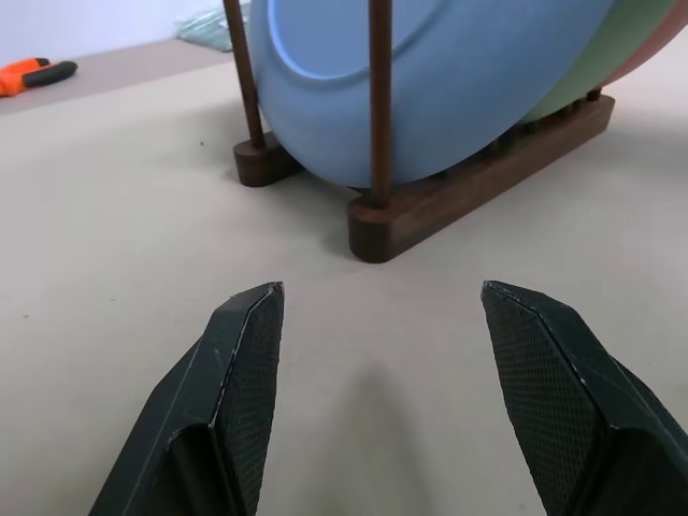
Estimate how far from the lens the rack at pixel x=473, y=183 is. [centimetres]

The camera is 20.4 centimetres from the rack at pixel x=473, y=183.

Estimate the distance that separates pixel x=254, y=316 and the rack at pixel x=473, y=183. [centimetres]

About 15.5 centimetres apart.

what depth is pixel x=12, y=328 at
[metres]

The depth is 0.158 metres.

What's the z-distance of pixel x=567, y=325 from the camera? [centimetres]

7.4 centimetres, roughly.

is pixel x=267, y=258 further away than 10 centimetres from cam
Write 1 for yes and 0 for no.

1

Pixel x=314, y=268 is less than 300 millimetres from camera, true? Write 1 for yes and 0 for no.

1

